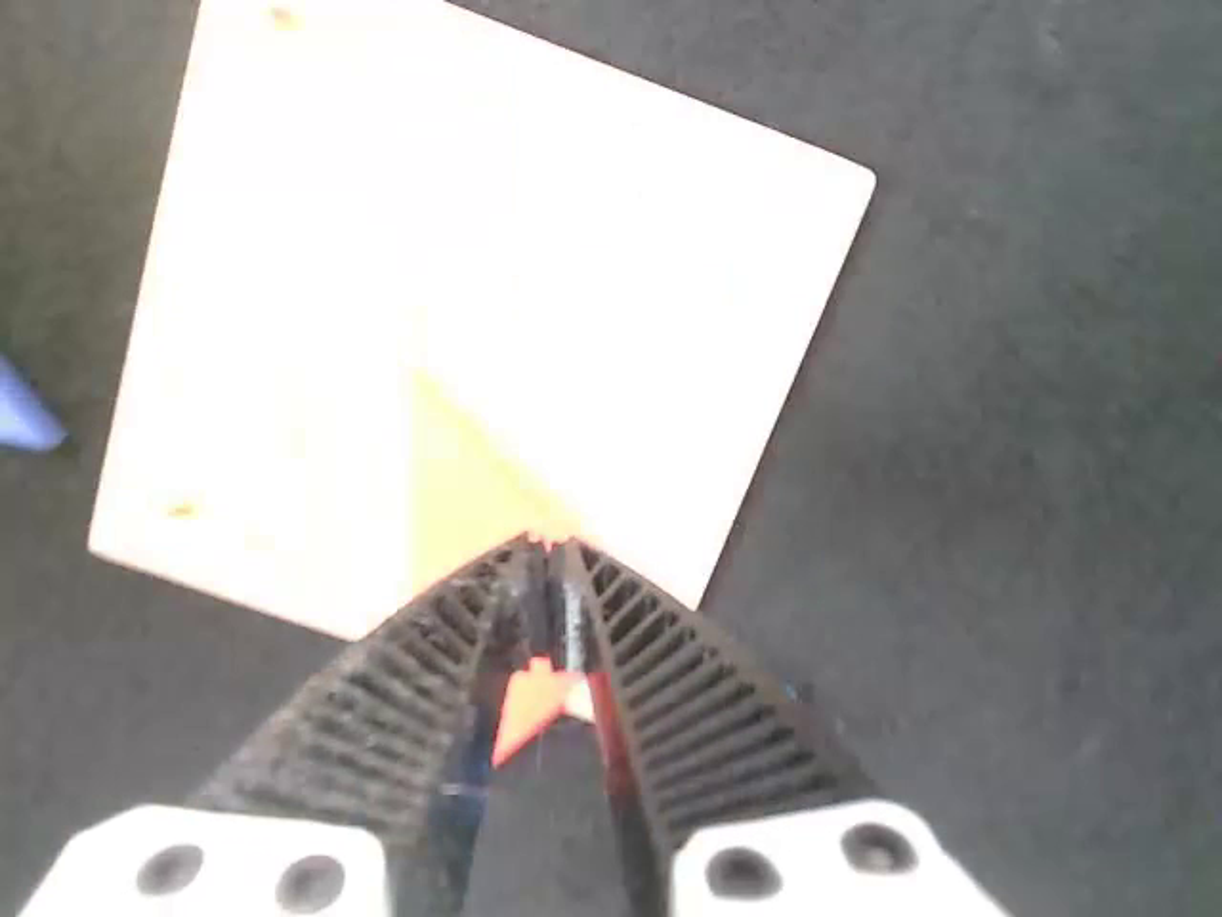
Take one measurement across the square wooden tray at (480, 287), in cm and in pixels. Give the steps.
Real size ≈ 12.7 cm
Opposite edges: (151, 239), (765, 446)
Size in the image = √((765 − 151)² + (446 − 239)²) = 648 px
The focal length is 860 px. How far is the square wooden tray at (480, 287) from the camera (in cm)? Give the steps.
Distance from the camera = focal length × real size / size in the image = 860 × 12.7 / 648 = 16.9 cm
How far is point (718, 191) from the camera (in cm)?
16.8
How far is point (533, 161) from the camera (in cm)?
16.7
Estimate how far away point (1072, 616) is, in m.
0.196
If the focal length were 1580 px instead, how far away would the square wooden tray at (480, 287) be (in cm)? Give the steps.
Distance from the camera = focal length × real size / size in the image = 1580 × 12.7 / 648 = 31.0 cm
